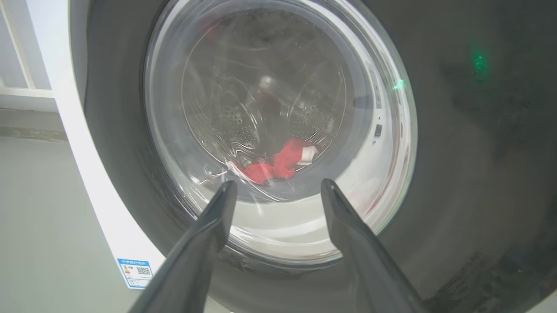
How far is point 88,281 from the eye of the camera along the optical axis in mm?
549

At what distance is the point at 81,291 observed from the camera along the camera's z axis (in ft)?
1.727

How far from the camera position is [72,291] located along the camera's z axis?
0.523 metres

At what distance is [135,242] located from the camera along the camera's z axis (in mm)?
424

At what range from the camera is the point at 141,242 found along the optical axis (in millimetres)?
424

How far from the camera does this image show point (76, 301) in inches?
19.80

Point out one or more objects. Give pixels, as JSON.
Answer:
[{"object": "red clothes", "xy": [282, 163]}]

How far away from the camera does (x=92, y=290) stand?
52.9 centimetres
